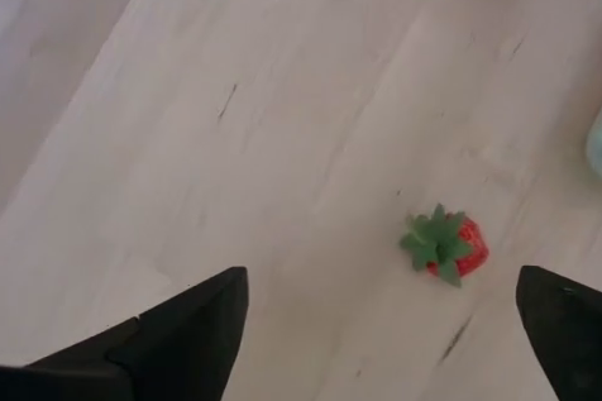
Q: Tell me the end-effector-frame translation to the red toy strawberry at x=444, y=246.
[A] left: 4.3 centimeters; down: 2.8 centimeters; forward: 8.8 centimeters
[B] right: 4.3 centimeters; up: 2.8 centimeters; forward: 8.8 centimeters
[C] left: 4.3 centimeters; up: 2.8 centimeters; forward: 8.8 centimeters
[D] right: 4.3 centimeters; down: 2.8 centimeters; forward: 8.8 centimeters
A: [D]
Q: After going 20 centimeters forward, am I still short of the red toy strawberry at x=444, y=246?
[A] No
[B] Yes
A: [A]
